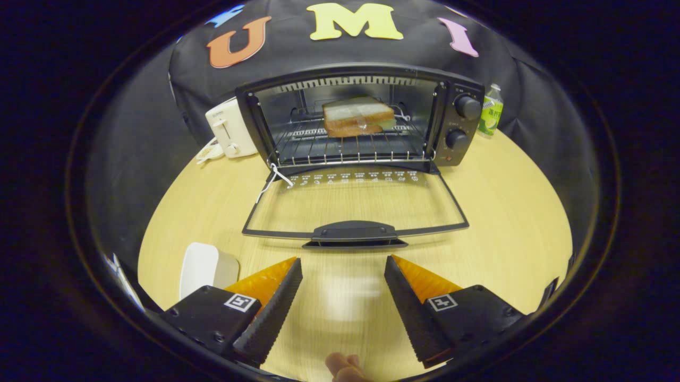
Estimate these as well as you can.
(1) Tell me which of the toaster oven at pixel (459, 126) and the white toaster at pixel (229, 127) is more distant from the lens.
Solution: The white toaster lies farther out.
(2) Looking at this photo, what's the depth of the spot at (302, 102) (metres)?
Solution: Estimated at 0.353 m.
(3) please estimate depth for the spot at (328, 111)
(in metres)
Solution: Maybe 0.247 m.
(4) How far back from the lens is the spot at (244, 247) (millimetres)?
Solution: Maybe 202 mm.
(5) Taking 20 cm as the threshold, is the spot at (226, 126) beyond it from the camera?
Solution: Yes
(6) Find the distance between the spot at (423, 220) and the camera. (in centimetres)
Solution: I'd say 21.7 cm.
